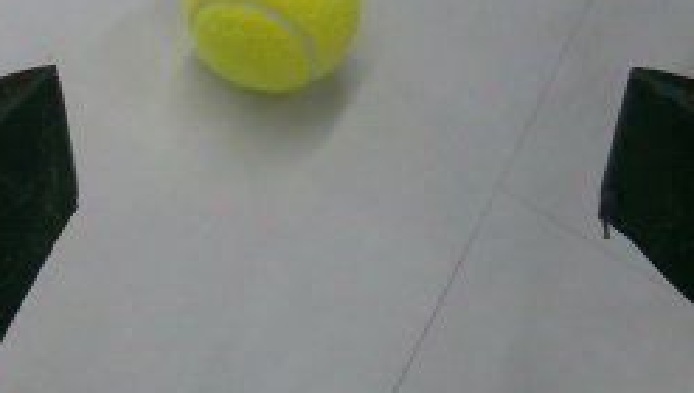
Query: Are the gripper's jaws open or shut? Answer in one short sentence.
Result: The gripper's jaws are open.
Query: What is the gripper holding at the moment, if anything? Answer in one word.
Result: Nothing
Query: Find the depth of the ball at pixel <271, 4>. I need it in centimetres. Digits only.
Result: 19.6
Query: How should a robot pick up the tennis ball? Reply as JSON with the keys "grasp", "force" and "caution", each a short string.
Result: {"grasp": "close on opposite sides, around its middle", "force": "gentle but firm", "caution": "it may roll if nudged"}
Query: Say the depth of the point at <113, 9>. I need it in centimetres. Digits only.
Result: 25.1
